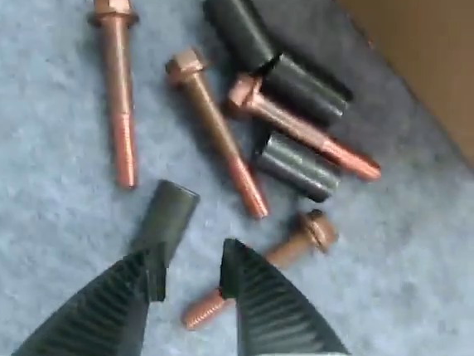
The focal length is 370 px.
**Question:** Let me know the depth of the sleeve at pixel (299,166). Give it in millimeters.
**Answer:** about 151 millimeters

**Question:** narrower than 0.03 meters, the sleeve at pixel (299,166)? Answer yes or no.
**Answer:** yes

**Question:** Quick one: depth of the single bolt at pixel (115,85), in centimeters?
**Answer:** about 14.9 centimeters

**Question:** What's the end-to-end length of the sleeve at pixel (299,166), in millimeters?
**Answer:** about 38 millimeters

